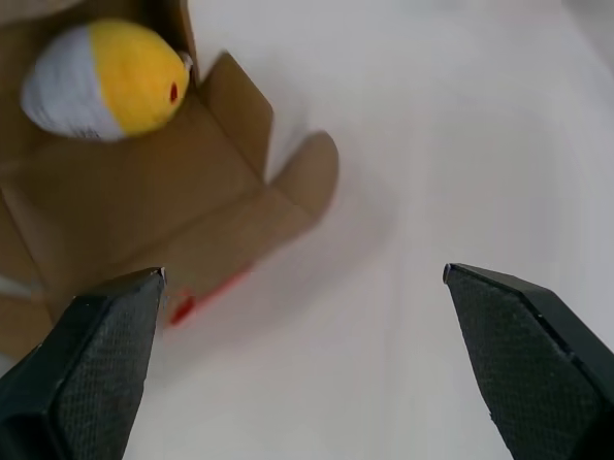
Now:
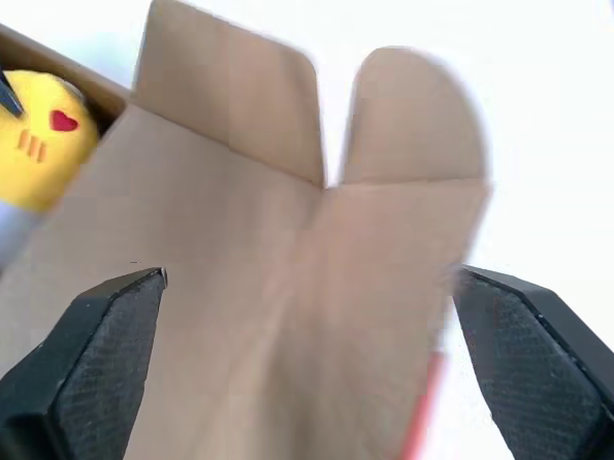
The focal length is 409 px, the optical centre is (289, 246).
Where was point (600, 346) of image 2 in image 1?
on the gripper
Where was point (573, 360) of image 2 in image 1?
on the gripper
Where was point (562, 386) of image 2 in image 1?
on the gripper
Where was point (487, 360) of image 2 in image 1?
on the gripper
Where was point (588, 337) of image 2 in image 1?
on the gripper
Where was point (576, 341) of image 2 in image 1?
on the gripper
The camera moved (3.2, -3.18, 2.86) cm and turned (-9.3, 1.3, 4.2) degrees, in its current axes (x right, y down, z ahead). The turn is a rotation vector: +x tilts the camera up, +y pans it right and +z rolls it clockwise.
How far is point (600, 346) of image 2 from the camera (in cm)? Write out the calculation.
In image 1: it moves with the camera, so can't triangulate
Depth by eye ≈ 6.5 cm
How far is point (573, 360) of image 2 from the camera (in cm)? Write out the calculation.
In image 1: it moves with the camera, so can't triangulate
Depth by eye ≈ 6.1 cm
